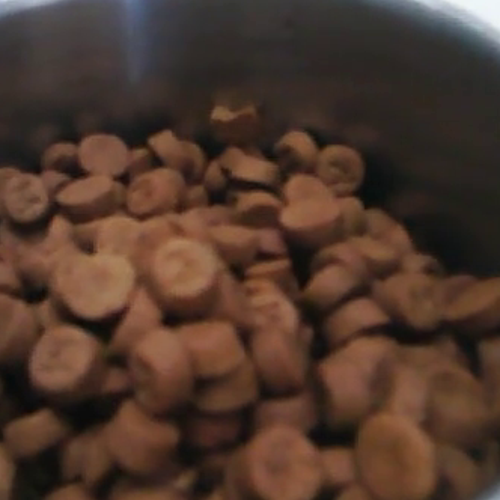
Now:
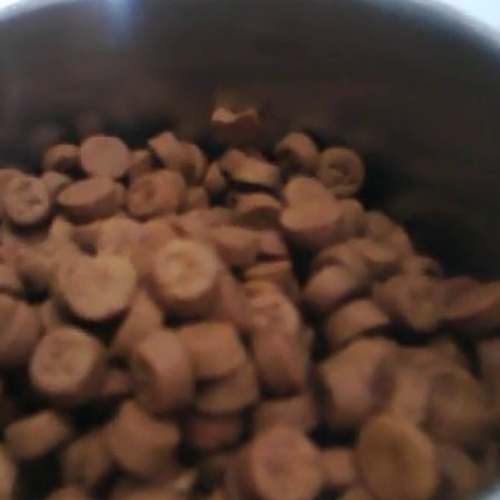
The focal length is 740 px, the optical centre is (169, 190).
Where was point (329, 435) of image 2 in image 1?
on the gripper
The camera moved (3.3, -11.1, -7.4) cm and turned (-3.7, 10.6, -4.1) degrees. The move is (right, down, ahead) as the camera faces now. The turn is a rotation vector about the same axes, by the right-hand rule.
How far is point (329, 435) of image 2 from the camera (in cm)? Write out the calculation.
Match in image 1: it moves with the camera, so can't triangulate
Estimated depth ≈ 7.7 cm
